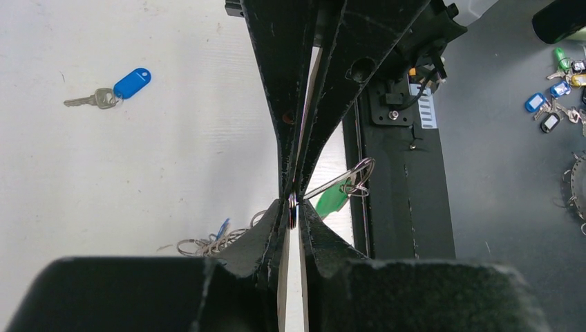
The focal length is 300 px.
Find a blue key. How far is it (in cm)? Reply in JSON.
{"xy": [137, 79], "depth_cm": 36.5}
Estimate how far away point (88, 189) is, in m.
0.332
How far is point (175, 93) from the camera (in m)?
0.377
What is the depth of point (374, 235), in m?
0.408
